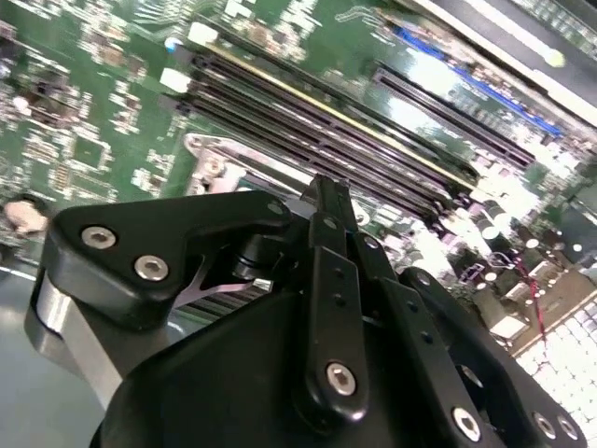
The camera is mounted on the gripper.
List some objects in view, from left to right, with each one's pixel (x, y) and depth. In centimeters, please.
green circuit board: [115, 142]; 17.8 cm
black memory slot: [206, 61]; 14.6 cm
black memory slot: [267, 135]; 17.2 cm
black memory slot: [289, 73]; 15.6 cm
black memory slot: [342, 147]; 17.6 cm
black memory slot: [387, 184]; 19.0 cm
black memory slot: [399, 86]; 15.6 cm
blue connector slot: [400, 32]; 15.1 cm
red wire: [532, 282]; 19.0 cm

